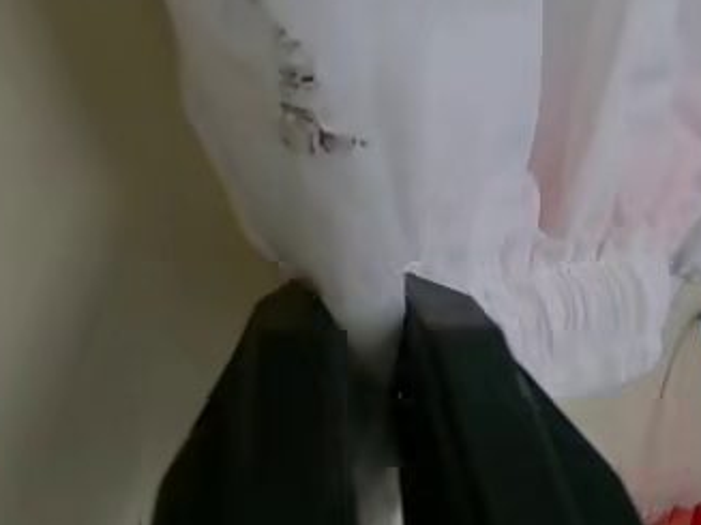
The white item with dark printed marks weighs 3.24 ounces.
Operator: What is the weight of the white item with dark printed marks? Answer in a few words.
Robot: 3.24 ounces
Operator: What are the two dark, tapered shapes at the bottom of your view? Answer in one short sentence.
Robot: They are the fingers of your gripper.
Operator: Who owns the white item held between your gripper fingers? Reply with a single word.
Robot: Unknown
Operator: Judging by depth only, is the point at (x=689, y=206) nearer to the viewer than the point at (x=7, y=478)? Reply YES or NO.
Robot: NO
Operator: i need the depth for the point at (x=78, y=249)
Report lengths in metres.
Robot: 0.082
Operator: What's the z-distance of the point at (x=506, y=88) from the camera, in metres?
Robot: 0.116
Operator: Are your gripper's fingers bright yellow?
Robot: No, they're black.
Operator: The gathered elastic waistband at (x=579, y=294) is how far from the camera, in metres?
Robot: 0.142
